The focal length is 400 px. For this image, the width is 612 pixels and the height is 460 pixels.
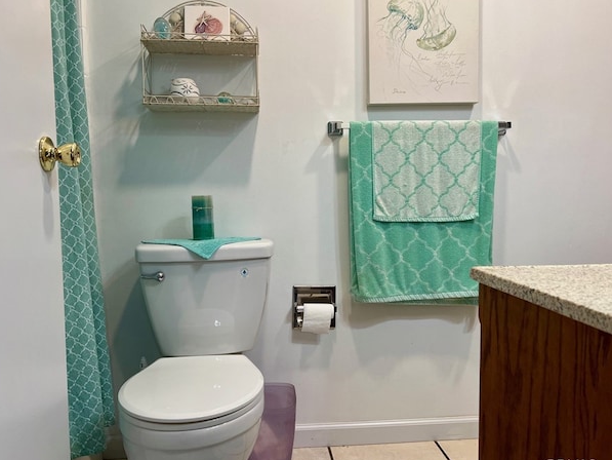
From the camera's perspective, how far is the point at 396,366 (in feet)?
5.26

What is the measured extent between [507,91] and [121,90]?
1.46m

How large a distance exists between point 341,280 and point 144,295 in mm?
717

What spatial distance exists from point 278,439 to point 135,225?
92cm

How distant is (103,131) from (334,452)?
1476mm

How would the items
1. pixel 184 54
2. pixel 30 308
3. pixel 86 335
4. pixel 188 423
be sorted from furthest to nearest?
pixel 184 54 > pixel 86 335 > pixel 188 423 > pixel 30 308

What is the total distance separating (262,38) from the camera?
1474 mm

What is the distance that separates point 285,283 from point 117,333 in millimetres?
658

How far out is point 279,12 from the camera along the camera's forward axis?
4.83 feet

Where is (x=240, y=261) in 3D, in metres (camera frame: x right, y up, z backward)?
(-0.22, -0.10, -1.34)

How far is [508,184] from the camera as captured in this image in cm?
159

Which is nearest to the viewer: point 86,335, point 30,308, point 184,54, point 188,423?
point 30,308

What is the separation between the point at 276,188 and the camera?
151cm

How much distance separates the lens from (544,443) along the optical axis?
24.0 inches

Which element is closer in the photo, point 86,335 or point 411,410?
point 86,335

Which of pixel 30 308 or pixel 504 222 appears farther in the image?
pixel 504 222

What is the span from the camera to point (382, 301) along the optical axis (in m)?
1.49

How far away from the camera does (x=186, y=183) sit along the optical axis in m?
1.48

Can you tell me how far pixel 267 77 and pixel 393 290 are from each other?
92 centimetres

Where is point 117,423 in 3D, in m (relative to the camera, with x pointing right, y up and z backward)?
(-0.69, -0.70, -1.45)

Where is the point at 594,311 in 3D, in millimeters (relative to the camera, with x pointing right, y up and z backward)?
(359, -102, -503)

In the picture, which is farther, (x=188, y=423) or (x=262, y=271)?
(x=262, y=271)

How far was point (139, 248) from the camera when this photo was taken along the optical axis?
1.30 m
